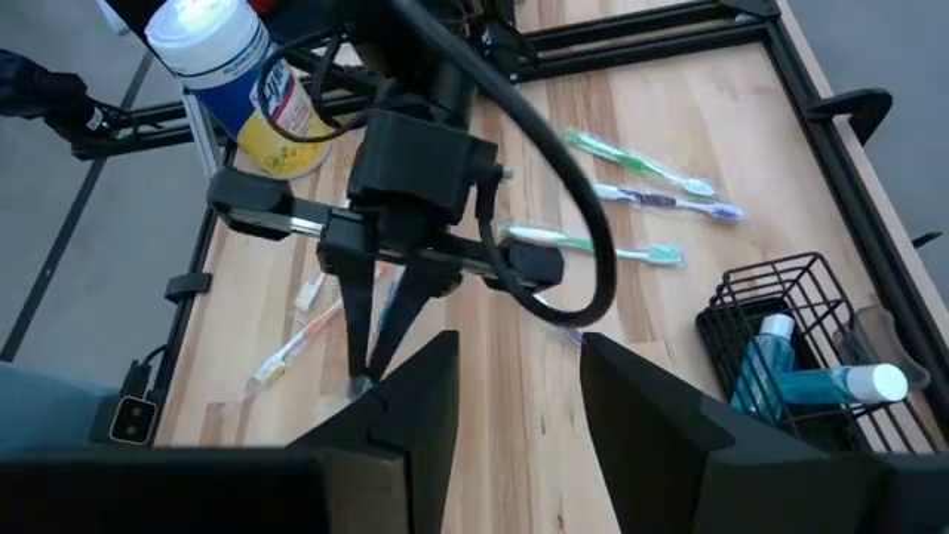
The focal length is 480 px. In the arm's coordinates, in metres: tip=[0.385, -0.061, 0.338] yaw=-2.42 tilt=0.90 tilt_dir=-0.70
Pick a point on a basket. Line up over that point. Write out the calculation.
Basket: at (802, 353)
Where the gripper would land: (563, 493)
Error right in the image ≈ 0.214 m
Error up in the image ≈ 0.104 m
Image right, in the arm's axes = (cos(yaw), sin(yaw)) = (cos(-2.42), sin(-2.42)) = (-0.751, -0.661)
Image up, in the arm's axes = (-sin(yaw), cos(yaw)) = (0.661, -0.751)
Move = error right · image right + error up · image up = 0.214 · (-0.751, -0.661) + 0.104 · (0.661, -0.751) = (-0.092, -0.220) m
Goal = tip + move = (0.385, -0.061) + (-0.092, -0.220) = (0.293, -0.281) m
Length of the move = √((-0.092)² + (-0.220)²) = 0.238 m
Lined up before moving (within 0.02 m)? 0.238 ≥ 0.02, so no
